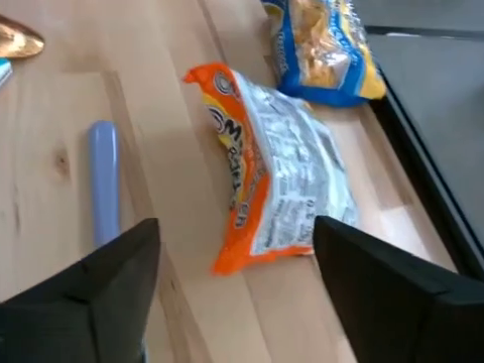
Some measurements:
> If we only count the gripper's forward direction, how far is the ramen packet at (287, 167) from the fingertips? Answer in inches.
2.9 inches.
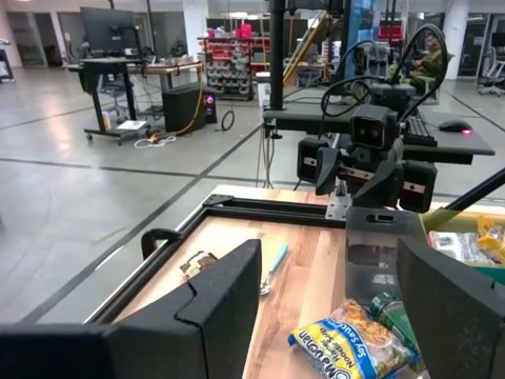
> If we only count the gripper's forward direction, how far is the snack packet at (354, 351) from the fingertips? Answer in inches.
8.9 inches.
